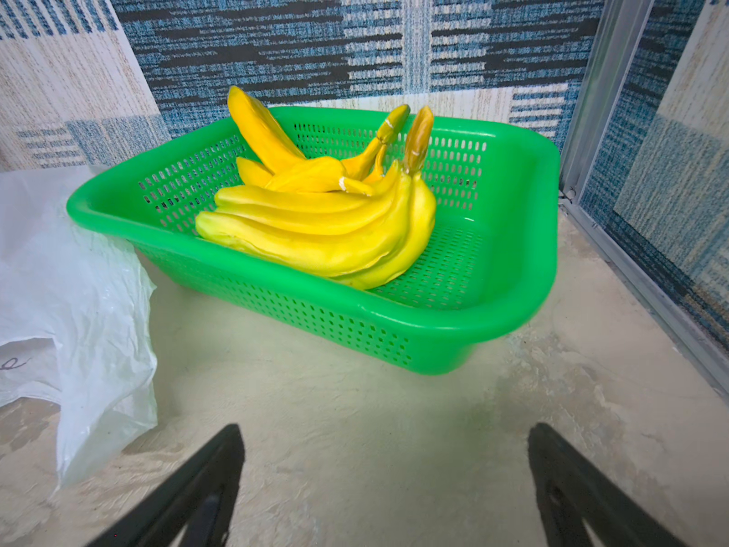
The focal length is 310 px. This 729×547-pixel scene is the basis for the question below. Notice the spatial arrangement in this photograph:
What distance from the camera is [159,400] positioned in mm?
238

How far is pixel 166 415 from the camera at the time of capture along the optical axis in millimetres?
229

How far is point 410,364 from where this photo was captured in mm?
216

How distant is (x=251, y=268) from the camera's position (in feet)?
0.608

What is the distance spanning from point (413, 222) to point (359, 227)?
0.147 feet

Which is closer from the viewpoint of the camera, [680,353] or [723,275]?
[680,353]

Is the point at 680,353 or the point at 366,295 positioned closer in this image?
the point at 366,295

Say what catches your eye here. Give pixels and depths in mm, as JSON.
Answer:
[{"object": "green basket", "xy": [426, 326], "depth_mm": 141}, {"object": "translucent white plastic bag", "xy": [24, 265], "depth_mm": 231}]

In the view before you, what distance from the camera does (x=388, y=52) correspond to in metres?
0.378

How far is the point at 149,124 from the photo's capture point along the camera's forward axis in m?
0.435

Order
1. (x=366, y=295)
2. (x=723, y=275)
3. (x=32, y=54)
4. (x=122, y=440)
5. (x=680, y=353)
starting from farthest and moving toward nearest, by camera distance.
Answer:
(x=32, y=54) → (x=723, y=275) → (x=680, y=353) → (x=122, y=440) → (x=366, y=295)

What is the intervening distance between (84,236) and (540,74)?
50.6 centimetres

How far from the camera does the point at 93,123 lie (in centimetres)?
43.6

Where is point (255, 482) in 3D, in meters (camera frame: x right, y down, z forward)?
(-0.065, 0.117, 0.191)

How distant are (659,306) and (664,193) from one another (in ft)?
0.365

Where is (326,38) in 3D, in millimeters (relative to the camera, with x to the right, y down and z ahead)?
(-44, -265, 373)

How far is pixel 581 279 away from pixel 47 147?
685 mm

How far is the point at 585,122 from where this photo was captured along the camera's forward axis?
1.265ft
